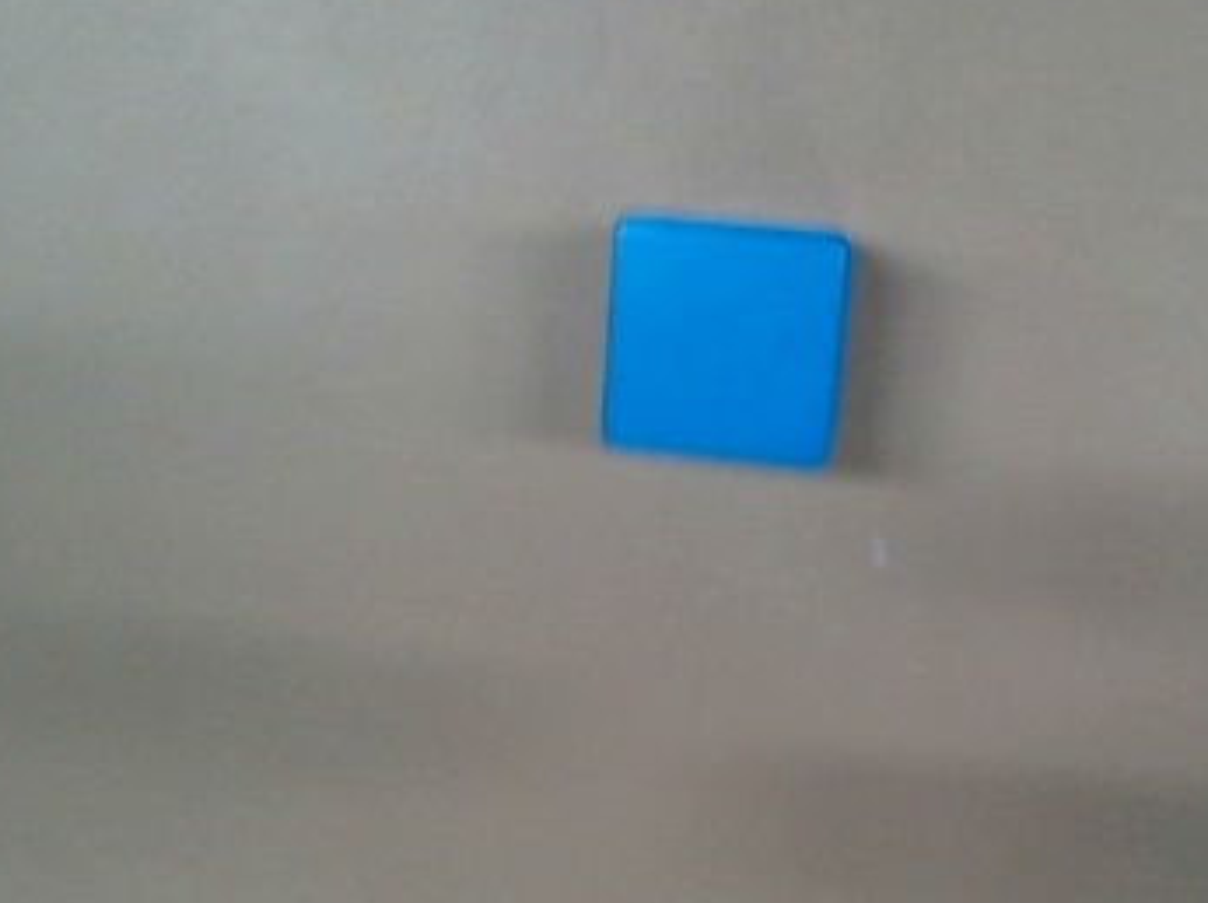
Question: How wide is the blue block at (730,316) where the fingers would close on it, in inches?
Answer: 1.9 inches

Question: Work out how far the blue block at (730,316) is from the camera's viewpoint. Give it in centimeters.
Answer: 28.3 centimeters

